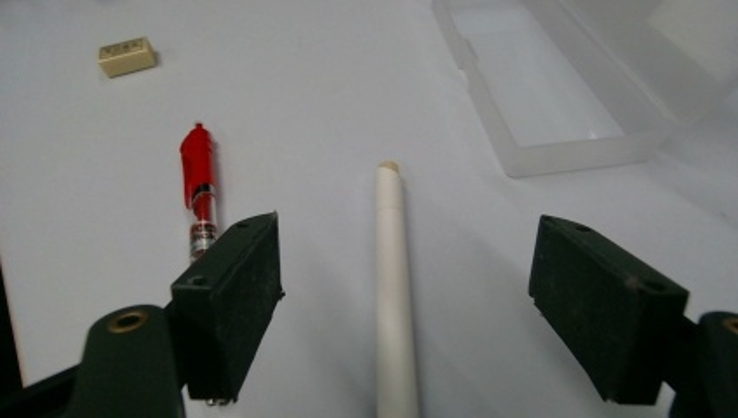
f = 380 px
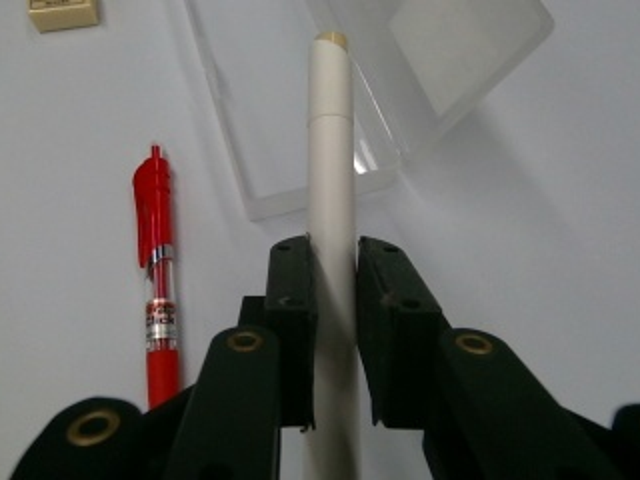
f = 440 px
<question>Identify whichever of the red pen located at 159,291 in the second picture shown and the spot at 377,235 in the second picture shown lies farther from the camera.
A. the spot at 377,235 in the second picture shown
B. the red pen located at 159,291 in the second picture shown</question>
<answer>A</answer>
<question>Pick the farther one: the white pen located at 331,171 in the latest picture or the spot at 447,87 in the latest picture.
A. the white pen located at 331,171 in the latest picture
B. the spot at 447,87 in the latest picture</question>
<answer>B</answer>
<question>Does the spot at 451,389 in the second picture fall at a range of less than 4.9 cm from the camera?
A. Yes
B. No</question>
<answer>B</answer>
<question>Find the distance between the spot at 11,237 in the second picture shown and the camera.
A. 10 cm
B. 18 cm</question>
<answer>B</answer>
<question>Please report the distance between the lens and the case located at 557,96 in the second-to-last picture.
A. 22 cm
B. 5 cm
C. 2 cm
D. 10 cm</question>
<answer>A</answer>
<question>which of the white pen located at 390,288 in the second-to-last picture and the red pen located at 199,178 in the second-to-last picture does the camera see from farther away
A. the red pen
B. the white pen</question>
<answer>A</answer>
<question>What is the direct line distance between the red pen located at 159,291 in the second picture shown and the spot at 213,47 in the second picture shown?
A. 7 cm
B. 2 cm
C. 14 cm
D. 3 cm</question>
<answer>C</answer>
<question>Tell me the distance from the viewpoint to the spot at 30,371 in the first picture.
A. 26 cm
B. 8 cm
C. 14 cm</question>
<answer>C</answer>
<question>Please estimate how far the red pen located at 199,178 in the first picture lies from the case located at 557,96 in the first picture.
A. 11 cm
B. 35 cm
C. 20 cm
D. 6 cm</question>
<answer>C</answer>
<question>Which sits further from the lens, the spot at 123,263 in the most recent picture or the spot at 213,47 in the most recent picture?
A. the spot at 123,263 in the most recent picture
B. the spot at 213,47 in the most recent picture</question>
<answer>B</answer>
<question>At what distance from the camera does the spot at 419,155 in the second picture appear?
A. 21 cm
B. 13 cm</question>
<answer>A</answer>
